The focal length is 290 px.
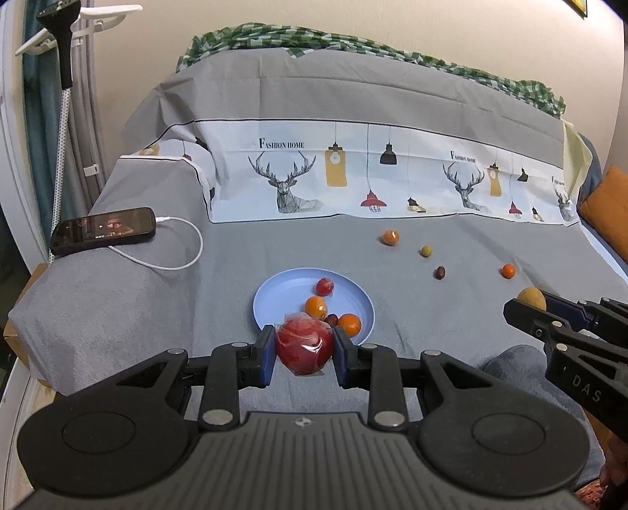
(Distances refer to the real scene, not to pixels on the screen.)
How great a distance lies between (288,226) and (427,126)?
1.828 ft

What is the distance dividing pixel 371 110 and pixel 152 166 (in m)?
0.617

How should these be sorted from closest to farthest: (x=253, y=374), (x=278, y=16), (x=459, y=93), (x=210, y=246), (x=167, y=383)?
(x=167, y=383) < (x=253, y=374) < (x=210, y=246) < (x=278, y=16) < (x=459, y=93)

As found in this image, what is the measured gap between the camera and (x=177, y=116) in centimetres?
69.2

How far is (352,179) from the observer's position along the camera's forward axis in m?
0.828

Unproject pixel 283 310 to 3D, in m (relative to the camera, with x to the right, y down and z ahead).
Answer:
(-0.037, 0.082, 0.485)

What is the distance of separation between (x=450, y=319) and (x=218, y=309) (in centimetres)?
42.4

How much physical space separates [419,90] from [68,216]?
1179mm

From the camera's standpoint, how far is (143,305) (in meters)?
0.305

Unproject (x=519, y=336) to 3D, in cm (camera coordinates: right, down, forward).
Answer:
(43.3, 15.1, 45.8)

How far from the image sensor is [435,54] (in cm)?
80.4

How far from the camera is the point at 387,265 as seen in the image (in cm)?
61.3

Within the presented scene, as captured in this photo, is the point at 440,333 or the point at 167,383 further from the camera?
the point at 440,333

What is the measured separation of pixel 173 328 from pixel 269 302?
0.595ft

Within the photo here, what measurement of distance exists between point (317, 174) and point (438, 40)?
0.739 metres

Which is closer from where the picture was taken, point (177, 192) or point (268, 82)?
point (177, 192)

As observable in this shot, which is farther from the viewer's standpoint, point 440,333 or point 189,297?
point 440,333

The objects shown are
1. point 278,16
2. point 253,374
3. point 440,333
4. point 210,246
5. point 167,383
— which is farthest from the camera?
point 278,16

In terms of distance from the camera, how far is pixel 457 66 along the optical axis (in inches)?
31.89

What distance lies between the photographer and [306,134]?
2.544ft

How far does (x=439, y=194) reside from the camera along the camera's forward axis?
0.872 m

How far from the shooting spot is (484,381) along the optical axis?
0.073 metres

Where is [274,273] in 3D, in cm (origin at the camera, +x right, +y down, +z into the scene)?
(-5.9, 2.2, 56.9)
